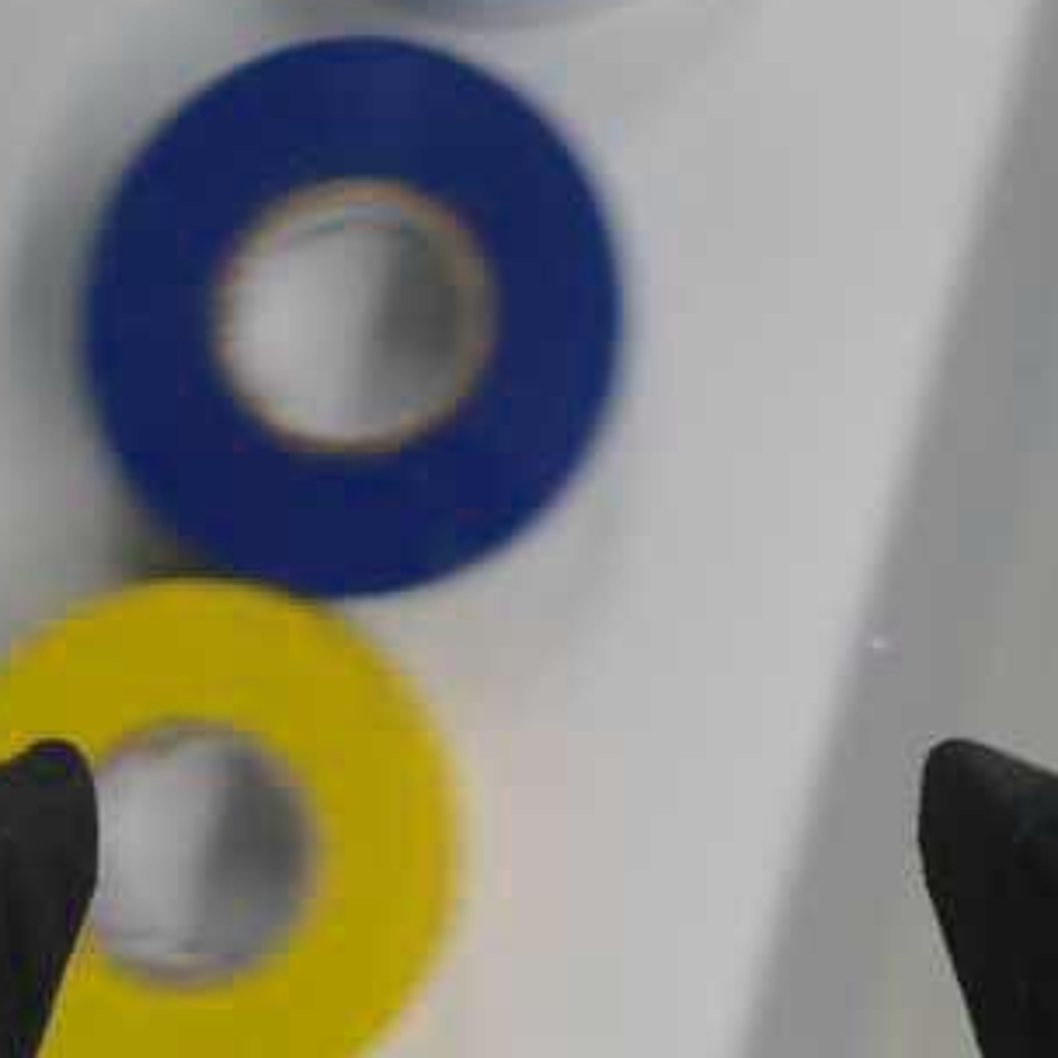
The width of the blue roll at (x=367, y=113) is three inches.
